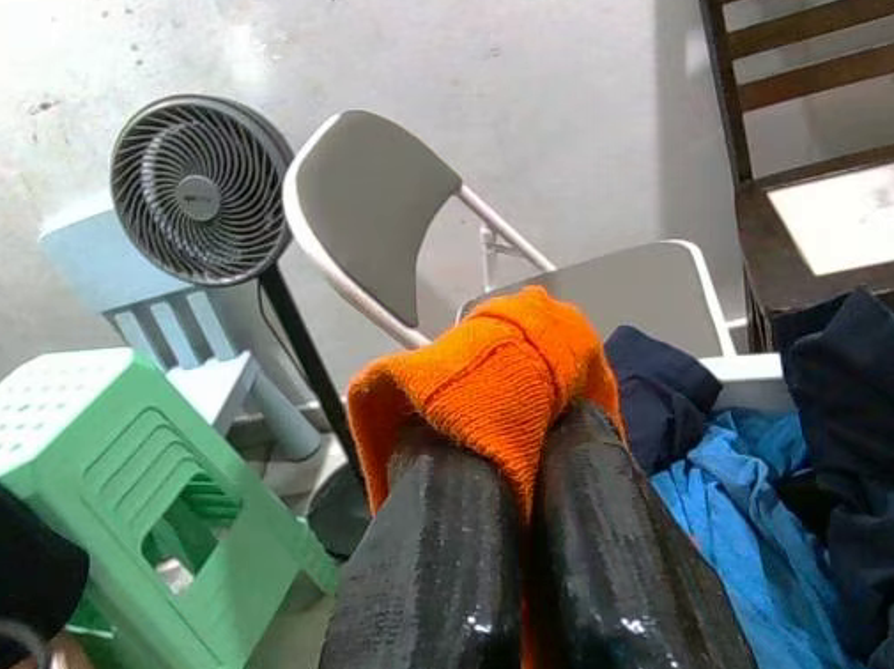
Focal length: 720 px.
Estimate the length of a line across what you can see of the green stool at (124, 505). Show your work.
Real size ~ 54.8 cm
Endpoints: (13, 374), (249, 654)
Size in the image = sqrt((249 - 13)**2 + (654 - 374)**2) = 366 px
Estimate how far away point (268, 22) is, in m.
1.179
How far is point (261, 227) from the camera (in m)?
1.002
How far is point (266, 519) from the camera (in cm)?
115.9
